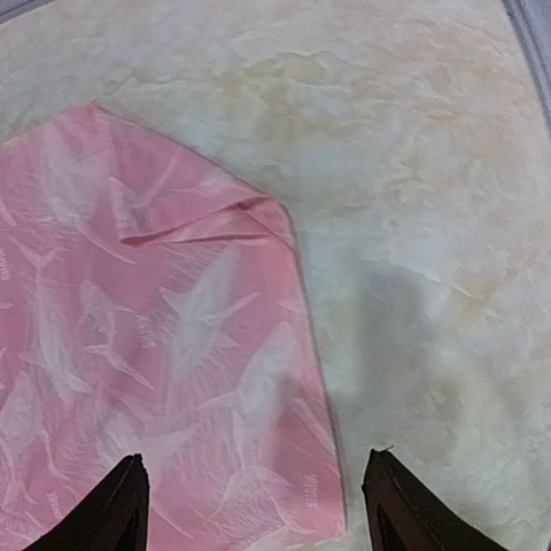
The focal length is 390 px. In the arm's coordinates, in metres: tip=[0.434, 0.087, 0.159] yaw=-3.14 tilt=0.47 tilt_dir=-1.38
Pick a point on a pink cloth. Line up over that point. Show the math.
Pink cloth: at (93, 303)
Where the gripper would land: (277, 363)
Error right in the picture ≈ -0.127 m
Error up in the picture ≈ 0.039 m
Picture right, in the arm's axes = (cos(yaw), sin(yaw)) = (cos(-3.14), sin(-3.14)) = (-1.000, -0.002)
Picture up, in the arm's axes = (-sin(yaw), cos(yaw)) = (0.002, -1.000)
Move = error right × picture right + error up × picture up = -0.127 × (-1.000, -0.002) + 0.039 × (0.002, -1.000) = (0.127, -0.039) m
Target = tip + move = (0.434, 0.087) + (0.127, -0.039) = (0.561, 0.048) m
Distance to move = √(0.127² + (-0.039)²) = 0.133 m
Already lined up (within 0.02 m)? 0.133 ≥ 0.02, so no
